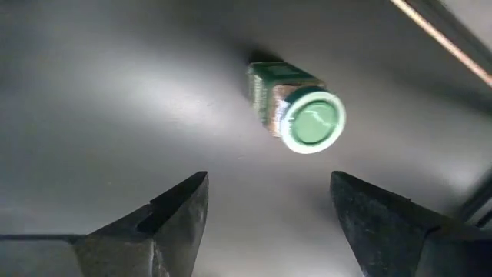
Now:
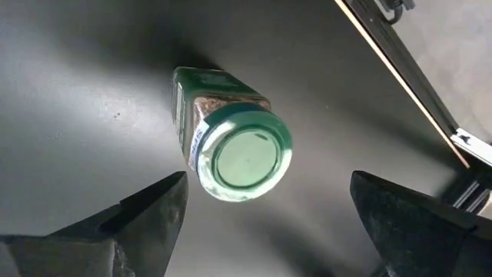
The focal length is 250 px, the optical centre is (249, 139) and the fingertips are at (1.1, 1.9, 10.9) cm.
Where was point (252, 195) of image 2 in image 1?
[317, 149]
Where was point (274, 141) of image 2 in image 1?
[330, 110]
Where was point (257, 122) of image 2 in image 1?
[317, 99]
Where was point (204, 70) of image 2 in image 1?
[270, 63]
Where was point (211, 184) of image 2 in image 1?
[291, 142]
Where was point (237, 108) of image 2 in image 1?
[303, 91]
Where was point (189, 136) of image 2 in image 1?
[271, 113]
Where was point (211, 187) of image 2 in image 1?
[291, 144]
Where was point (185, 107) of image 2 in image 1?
[266, 93]
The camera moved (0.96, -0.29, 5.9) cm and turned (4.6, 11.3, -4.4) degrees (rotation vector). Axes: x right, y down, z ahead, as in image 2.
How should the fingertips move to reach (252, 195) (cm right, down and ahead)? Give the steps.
Same point in image 1: (317, 149)
Lens distortion: small
Without the rotation = (317, 149) rotated by (-4.6, -11.3, 4.4) degrees = (265, 172)
Parallax in y = 172 − 195 = -23 px
Pixels from centre = 172 − 139 = 33 px
Depth = (focal length × move down − pixels from centre × move ahead) ÷ parallax = (250 × (-0.29) − 33 × 5.9) ÷ (-23) = (-72.5 − 194.7) ÷ (-23) = -267.2 ÷ (-23) = 11.6 cm
Right of the camera = (x − centre x) × depth ÷ focal length = (252 − 249) × 11.6 ÷ 250 = 0.1 cm
Down from the camera = (y − centre y) × depth ÷ focal length = (195 − 139) × 11.6 ÷ 250 = 2.6 cm
Offset = (right, down, depth) − fingertips = (0.1, 2.6, 11.6) − (1.1, 1.9, 10.9) = (-1.0, 0.7, 0.7) cm
Is that point where the fingertips would close? yes
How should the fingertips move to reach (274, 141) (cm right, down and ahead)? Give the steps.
Same point in image 1: (330, 110)
Lens distortion: small
Without the rotation = (330, 110) rotated by (-4.6, -11.3, 4.4) degrees = (279, 135)
Parallax in y = 135 − 141 = -6 px, too small to triangulate
Depth by eye ≈ 10.5 cm
Right of the camera = (x − centre x) × depth ÷ focal length = (274 − 249) × 10.5 ÷ 250 = 1.1 cm
Down from the camera = (y − centre y) × depth ÷ focal length = (141 − 139) × 10.5 ÷ 250 = 0.1 cm
Offset = (right, down, depth) − fingertips = (1.1, 0.1, 10.5) − (1.1, 1.9, 10.9) = (0.0, -1.8, -0.4) cm
Is that point where the fingertips would close? no
